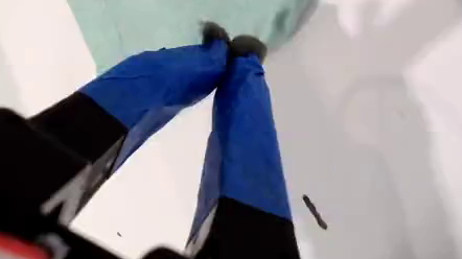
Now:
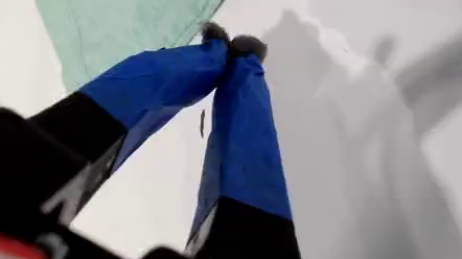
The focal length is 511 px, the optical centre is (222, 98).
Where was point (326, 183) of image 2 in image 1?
[376, 212]
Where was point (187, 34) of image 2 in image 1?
hidden
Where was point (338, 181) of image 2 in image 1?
[387, 212]
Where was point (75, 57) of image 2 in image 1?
[112, 58]
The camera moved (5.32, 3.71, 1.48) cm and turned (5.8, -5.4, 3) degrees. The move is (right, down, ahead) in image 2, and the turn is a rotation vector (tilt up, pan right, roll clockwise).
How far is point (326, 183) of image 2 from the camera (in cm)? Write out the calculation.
In image 1: (376, 212)
Lens distortion: small
With the camera's turn undone = (376, 212) rotated by (-5.8, 5.4, -3) degrees = (443, 263)
Disparity in x = 443 − 326 = 117 px
Pixels from centre = 443 − 222 = 221 px
Depth = (focal length × move right − pixels from centre × move ahead) / disparity = (511 × 5.32 − 221 × 1.48) / 117 = (2718.52 − 327.08) / 117 = 2391.44 / 117 = 20.4 cm
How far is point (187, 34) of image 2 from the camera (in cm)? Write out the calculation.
In image 1: hidden, so can't triangulate
Estimated depth ≈ 25.7 cm
